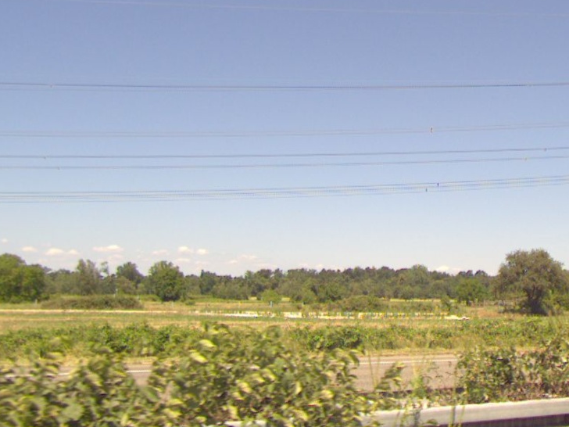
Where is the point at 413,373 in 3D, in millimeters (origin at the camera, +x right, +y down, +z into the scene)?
(753, 892, 4390)

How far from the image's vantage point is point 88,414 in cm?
387

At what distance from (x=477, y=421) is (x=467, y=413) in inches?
6.8

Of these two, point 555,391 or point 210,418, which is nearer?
point 210,418

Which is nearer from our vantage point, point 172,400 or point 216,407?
point 172,400

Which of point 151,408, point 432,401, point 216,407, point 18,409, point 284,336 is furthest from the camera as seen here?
point 284,336

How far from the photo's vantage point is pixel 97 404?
373cm

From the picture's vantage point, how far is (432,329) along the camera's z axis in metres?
27.1

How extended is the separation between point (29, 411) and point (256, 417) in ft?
3.46

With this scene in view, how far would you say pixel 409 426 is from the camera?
13.1 feet

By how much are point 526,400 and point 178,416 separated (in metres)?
2.21

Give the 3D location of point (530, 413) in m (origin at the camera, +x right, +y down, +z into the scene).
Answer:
(1.58, 1.23, 4.71)

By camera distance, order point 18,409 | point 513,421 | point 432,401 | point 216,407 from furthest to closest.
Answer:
point 513,421, point 432,401, point 216,407, point 18,409

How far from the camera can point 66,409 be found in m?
3.52

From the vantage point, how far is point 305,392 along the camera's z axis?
4043mm

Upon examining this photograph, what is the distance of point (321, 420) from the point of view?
373 cm

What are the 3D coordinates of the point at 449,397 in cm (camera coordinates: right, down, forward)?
(102, 109, 463)

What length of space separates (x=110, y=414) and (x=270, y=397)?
33.6 inches

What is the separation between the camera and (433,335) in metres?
27.4

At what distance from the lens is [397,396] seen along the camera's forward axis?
4.18 m

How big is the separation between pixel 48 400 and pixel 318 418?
131cm

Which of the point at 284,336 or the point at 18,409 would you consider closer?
the point at 18,409

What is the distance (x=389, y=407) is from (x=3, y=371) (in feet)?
6.30
